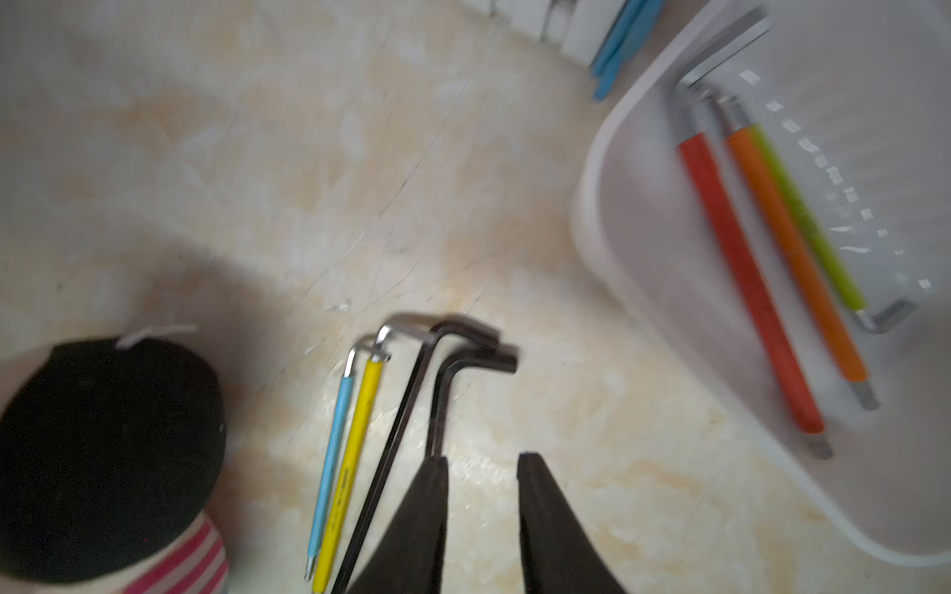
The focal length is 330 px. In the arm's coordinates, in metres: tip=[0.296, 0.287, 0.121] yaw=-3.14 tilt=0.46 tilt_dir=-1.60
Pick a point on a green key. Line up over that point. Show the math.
Green key: at (807, 217)
Where the gripper would land: (476, 378)
Gap right in the image: about 0.198 m
Gap up in the image: about 0.094 m
Image right, in the arm's axes = (cos(yaw), sin(yaw)) = (cos(-3.14), sin(-3.14)) = (-1.000, -0.002)
Image up, in the arm's axes = (-sin(yaw), cos(yaw)) = (0.002, -1.000)
Move = gap right * image right + gap up * image up = 0.198 * (-1.000, -0.002) + 0.094 * (0.002, -1.000) = (-0.198, -0.094) m
New position = tip + move = (0.296, 0.287) + (-0.198, -0.094) = (0.098, 0.193) m
Distance to move = sqrt((-0.198)^2 + (-0.094)^2) = 0.219 m
Already lined up (within 0.02 m)? 0.219 >= 0.02, so no
